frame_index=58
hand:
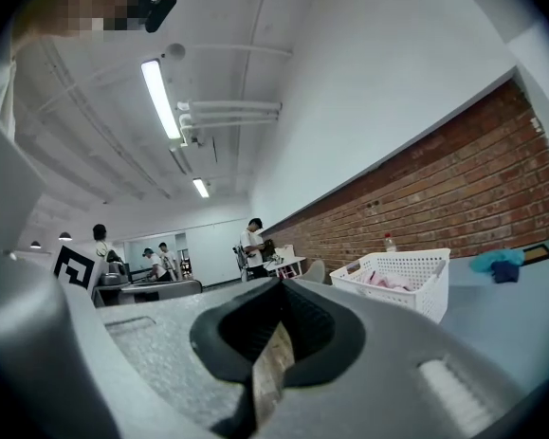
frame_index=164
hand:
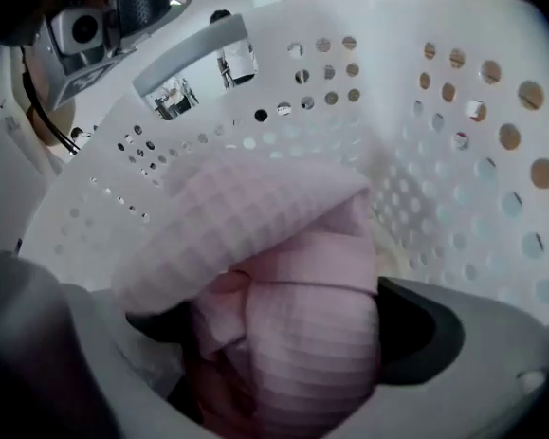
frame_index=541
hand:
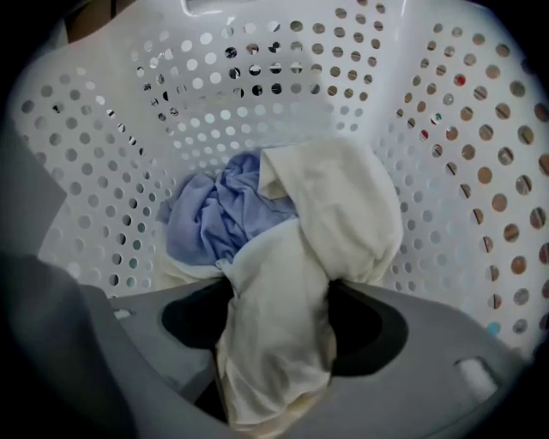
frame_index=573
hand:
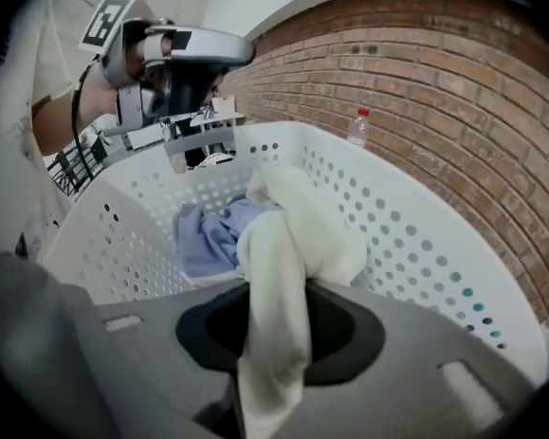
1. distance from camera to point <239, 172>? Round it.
Roughly 0.2 meters.
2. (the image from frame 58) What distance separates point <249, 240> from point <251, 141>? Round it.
Roughly 1.9 meters.
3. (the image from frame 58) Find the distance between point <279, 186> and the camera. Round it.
Roughly 2.2 meters.
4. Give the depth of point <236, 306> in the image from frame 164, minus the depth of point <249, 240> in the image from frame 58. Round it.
-2.2 meters.
